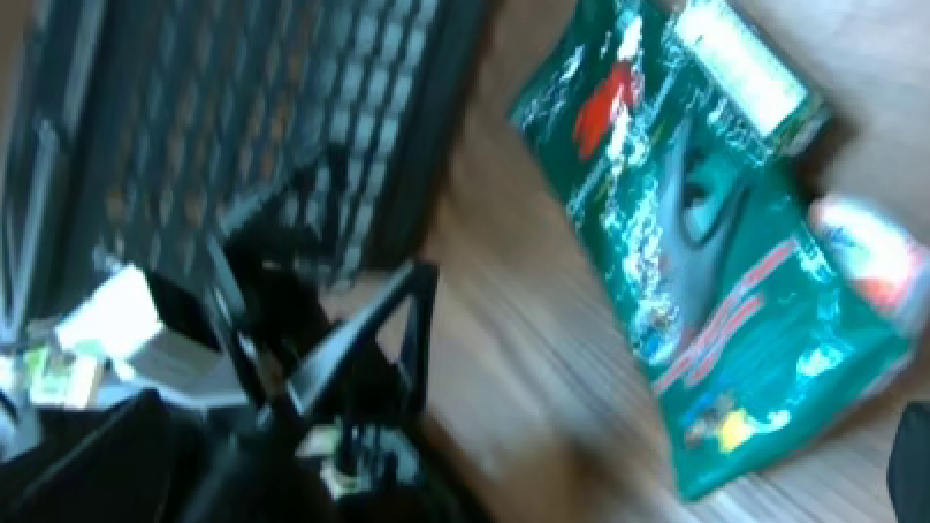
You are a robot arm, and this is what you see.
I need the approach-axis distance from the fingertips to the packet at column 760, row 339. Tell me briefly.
0.196 metres along the approach axis.
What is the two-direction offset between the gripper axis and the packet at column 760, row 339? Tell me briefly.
Go 0.100 metres right and 0.137 metres down.
